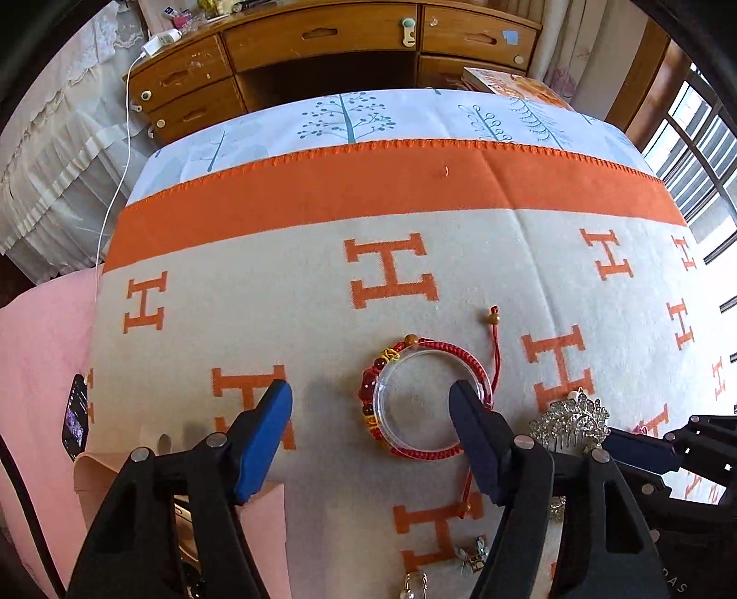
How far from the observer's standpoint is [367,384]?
0.130 metres

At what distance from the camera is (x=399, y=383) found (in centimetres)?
13.5

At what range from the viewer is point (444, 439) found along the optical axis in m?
0.125

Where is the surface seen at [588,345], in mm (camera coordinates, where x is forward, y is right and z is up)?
(135, 137, -20)

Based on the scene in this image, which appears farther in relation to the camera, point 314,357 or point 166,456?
point 314,357

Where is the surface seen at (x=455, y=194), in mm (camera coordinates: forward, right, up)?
(172, 59, 80)

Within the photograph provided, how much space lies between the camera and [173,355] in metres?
0.145

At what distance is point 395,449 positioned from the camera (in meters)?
0.121

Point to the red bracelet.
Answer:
[425,406]

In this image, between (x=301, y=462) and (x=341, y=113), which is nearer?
(x=301, y=462)

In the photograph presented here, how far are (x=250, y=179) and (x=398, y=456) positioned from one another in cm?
20.9

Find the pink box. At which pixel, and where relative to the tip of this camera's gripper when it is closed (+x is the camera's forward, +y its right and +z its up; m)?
(272, 502), offset (-0.028, -0.043, -0.051)

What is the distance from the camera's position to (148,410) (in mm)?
133

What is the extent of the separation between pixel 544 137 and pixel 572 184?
0.231 ft

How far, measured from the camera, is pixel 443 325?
0.144 metres

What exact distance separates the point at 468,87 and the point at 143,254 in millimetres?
687

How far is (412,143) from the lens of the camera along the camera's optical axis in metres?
0.191

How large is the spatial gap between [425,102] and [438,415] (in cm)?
27.2

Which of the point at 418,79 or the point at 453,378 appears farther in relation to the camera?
the point at 418,79

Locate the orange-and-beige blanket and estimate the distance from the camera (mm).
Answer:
[392,184], 177 mm
